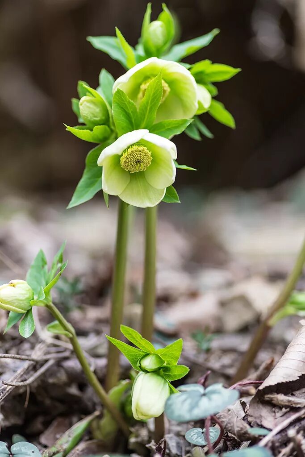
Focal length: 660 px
For a two-finger grasp, how wide is the plant stem @ [118, 293]?
0.8cm
What's the actual width across the hellebore flower @ [171, 85]?
5.5cm
Actual length of the flower petal @ [121, 144], please.
3.8cm
Which of the plant stem @ [118, 293] or the flower petal @ [121, 144] is the shorter distance from the camera?
The flower petal
